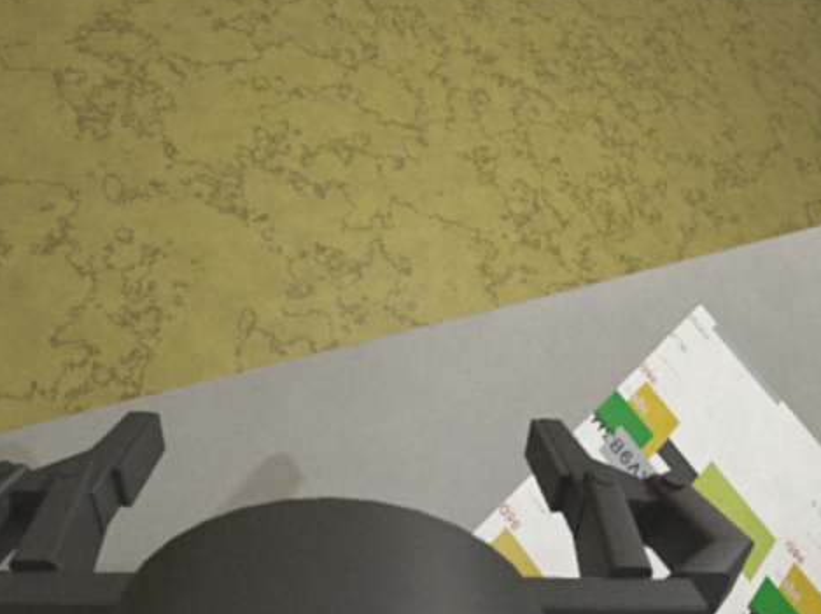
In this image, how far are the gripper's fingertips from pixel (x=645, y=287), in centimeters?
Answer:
24.2
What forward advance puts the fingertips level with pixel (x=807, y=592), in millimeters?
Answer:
66
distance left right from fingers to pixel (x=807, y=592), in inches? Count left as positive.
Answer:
-9.3
